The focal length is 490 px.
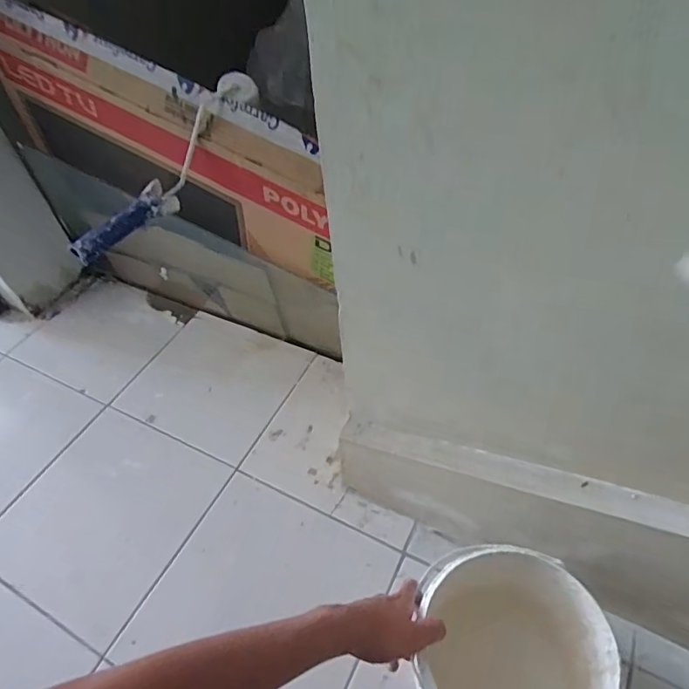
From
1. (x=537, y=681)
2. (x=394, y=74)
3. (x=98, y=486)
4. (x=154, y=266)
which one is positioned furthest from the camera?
(x=154, y=266)

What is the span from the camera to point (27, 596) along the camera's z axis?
80.7 centimetres

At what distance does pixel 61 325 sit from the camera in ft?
3.69

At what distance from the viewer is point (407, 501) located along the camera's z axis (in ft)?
2.33

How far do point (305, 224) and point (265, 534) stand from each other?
18.53 inches

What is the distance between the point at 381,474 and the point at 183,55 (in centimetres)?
65.6

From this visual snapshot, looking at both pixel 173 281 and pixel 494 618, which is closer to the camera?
pixel 494 618

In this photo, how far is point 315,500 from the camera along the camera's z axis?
77.9 centimetres

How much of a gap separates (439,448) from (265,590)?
1.095ft

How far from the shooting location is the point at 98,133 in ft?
2.78

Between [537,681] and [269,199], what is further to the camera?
[269,199]

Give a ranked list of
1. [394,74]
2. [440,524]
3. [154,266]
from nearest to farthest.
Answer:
[394,74], [440,524], [154,266]

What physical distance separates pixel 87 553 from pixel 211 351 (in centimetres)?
43.0

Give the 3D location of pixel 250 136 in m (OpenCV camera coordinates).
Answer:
(-0.125, -0.278, 0.662)

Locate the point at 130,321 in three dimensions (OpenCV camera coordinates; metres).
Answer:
(-0.475, -0.051, 1.098)

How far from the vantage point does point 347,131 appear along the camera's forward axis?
1.245ft

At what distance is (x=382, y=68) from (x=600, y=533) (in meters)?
0.55

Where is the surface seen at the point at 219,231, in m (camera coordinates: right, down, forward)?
(-0.240, -0.217, 0.950)

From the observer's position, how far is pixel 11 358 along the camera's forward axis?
3.500ft

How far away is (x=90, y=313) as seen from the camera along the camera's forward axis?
1102 mm

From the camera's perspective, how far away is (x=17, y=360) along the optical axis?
1.06 metres

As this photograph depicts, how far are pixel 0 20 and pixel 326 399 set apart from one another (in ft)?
2.63

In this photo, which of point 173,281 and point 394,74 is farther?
point 173,281
